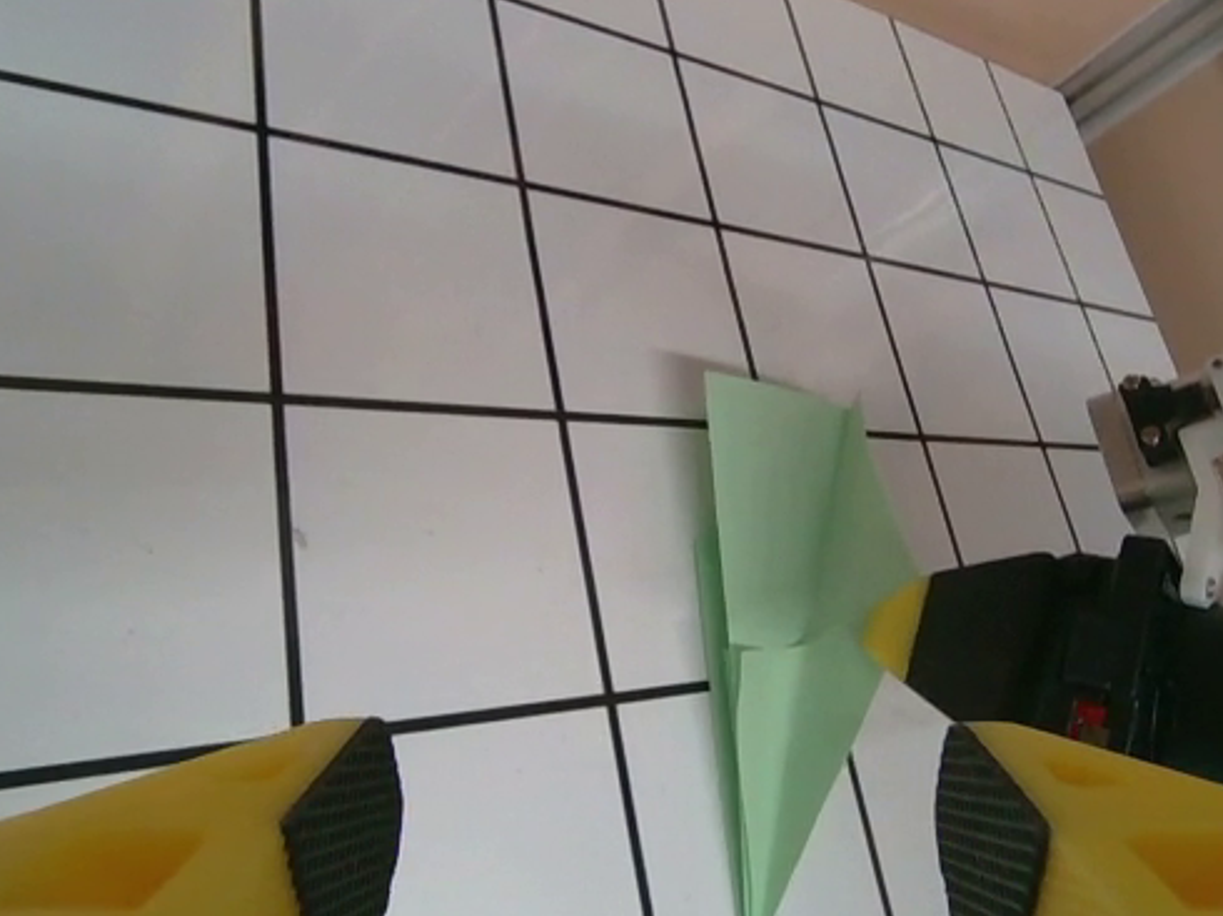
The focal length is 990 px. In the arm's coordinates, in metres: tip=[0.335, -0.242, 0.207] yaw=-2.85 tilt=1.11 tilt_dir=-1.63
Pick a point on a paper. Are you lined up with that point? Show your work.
Paper: pixel (799, 557)
Where the gripper would land if it went straight down: (185, 898)
Error right in the picture: about 0.201 m
Error up in the picture: about 0.133 m
Picture right, in the arm's axes = (cos(yaw), sin(yaw)) = (cos(-2.85), sin(-2.85)) = (-0.958, -0.287)
Picture up, in the arm's axes = (-sin(yaw), cos(yaw)) = (0.287, -0.958)
Move = error right * picture right + error up * picture up = 0.201 * (-0.958, -0.287) + 0.133 * (0.287, -0.958) = (-0.154, -0.185) m
Target = tip + move = (0.335, -0.242) + (-0.154, -0.185) = (0.181, -0.427) m
Length of the move = sqrt((-0.154)^2 + (-0.185)^2) = 0.241 m
Lined up (within 0.02 m)? 0.241 >= 0.02, so no
